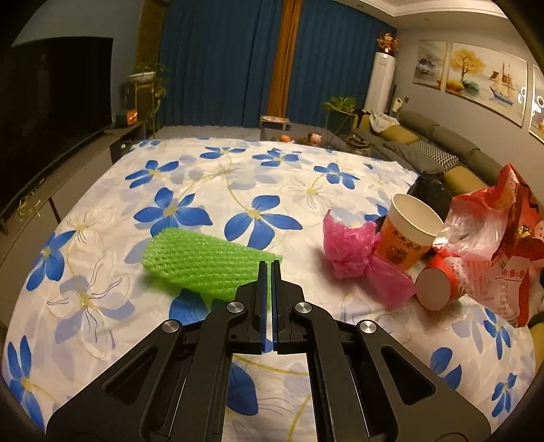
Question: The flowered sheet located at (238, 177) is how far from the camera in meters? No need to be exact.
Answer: 0.34

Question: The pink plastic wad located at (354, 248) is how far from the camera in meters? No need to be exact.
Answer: 0.18

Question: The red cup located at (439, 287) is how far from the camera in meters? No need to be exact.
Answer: 0.15

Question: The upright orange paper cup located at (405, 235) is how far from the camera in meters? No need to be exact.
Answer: 0.16

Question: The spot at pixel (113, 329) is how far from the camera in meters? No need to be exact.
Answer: 0.12

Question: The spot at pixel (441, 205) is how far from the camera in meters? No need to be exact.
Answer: 0.19

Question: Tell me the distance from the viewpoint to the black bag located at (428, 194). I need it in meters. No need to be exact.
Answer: 0.20

